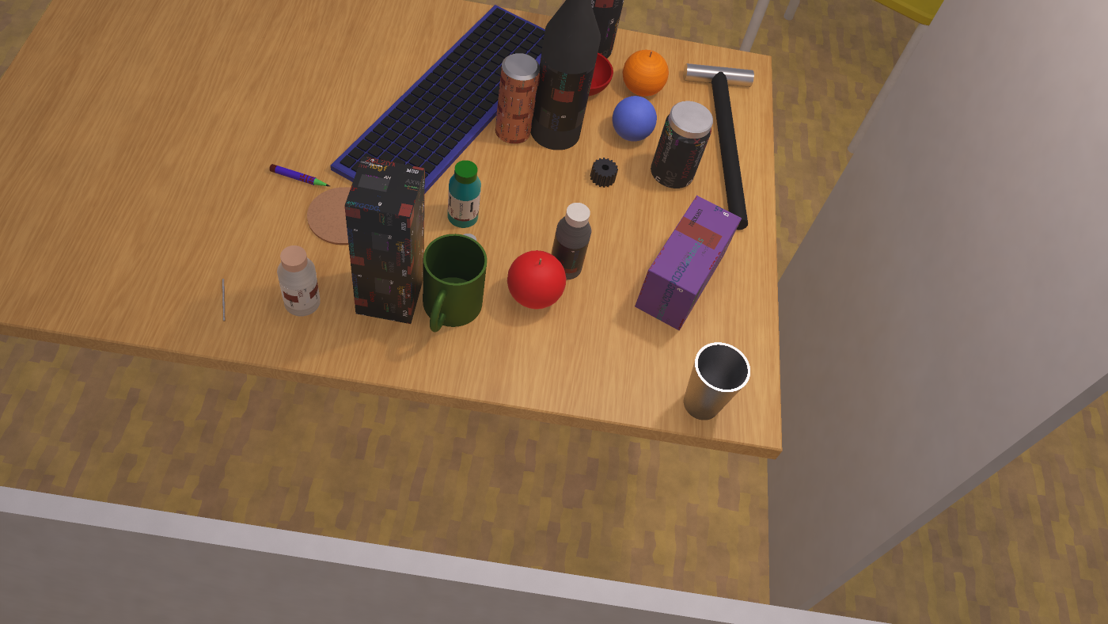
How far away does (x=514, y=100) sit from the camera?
126.9 centimetres

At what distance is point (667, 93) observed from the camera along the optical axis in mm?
1448

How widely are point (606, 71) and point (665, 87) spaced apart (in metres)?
0.102

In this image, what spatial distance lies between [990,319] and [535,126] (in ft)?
2.197

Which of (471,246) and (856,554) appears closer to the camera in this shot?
(471,246)

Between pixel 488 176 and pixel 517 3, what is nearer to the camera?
pixel 488 176

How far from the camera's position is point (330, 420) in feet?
6.065

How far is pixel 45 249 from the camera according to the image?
45.22 inches

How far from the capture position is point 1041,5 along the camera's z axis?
44.25 inches

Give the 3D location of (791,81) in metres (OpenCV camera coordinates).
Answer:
(0.677, -0.659, 2.589)

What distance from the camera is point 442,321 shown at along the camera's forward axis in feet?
3.726

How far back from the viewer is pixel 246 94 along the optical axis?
133.3 cm

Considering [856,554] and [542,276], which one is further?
[856,554]

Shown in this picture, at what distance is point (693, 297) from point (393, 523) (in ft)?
2.921

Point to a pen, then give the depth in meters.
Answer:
(296,175), 1.251 meters

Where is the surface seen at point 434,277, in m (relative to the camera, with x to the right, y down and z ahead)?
(-0.144, -0.041, 1.087)

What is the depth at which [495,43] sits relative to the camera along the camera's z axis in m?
1.437

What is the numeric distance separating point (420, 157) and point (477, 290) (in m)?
0.273
